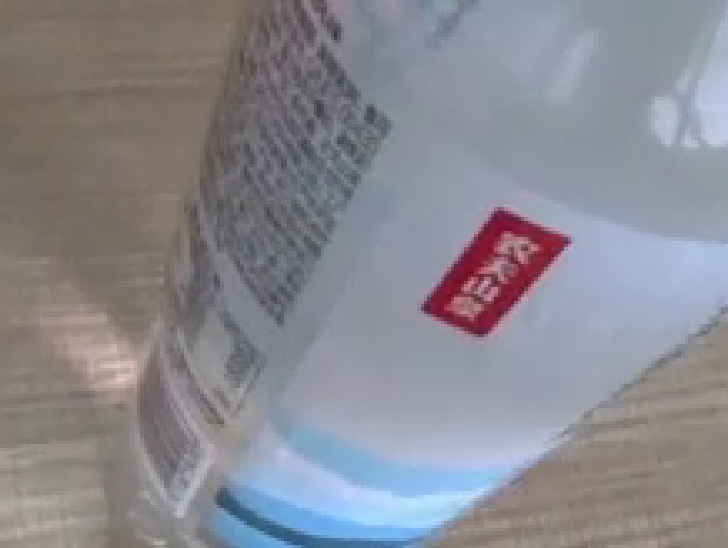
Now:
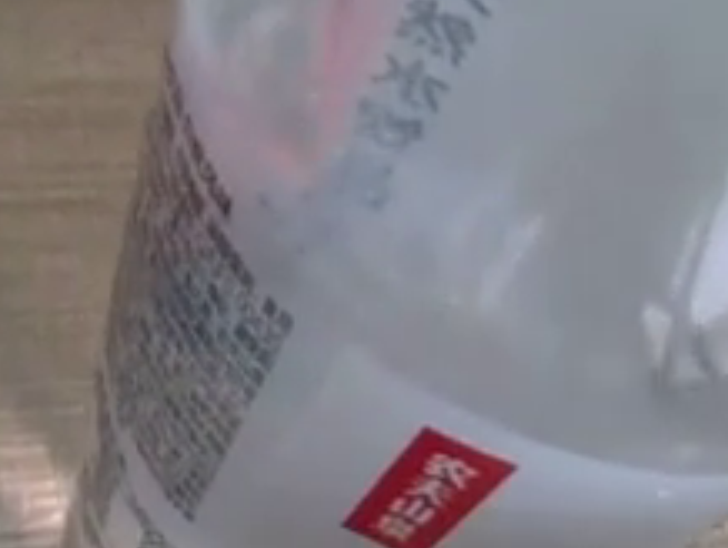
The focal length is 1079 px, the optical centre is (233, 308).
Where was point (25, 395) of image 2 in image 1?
[88, 269]
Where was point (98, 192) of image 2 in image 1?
[150, 81]
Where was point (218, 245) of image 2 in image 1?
[327, 65]
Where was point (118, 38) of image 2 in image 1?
out of view
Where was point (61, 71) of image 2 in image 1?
out of view
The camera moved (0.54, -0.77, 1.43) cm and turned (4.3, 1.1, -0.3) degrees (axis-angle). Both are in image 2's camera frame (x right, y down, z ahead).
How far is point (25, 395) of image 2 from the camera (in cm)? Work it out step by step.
Same point in image 1: (88, 269)
Lens distortion: small
Corrected for the turn = (88, 269) rotated by (-4.3, -1.1, 0.3) degrees = (67, 349)
Parallax in y = 349 − 395 = -46 px
Pixels from centre = 349 − 308 = 41 px
Depth = (focal length × move down − pixels from centre × move ahead) ÷ parallax = (1079 × (-0.77) − 41 × 1.43) ÷ (-46) = (-830.83 − 58.63) ÷ (-46) = -889.46 ÷ (-46) = 19.3 cm
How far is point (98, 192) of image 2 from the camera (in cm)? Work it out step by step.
Same point in image 1: (150, 81)
Lens distortion: small
Corrected for the turn = (150, 81) rotated by (-4.3, -1.1, 0.3) degrees = (131, 164)
Parallax in x = 131 − 98 = 33 px
Pixels from centre = 131 − 233 = -102 px
Depth = (focal length × move right − pixels from centre × move ahead) ÷ parallax = (1079 × 0.54 − (-102) × 1.43) ÷ 33 = (582.66 − (-145.86)) ÷ 33 = 728.52 ÷ 33 = 22.1 cm
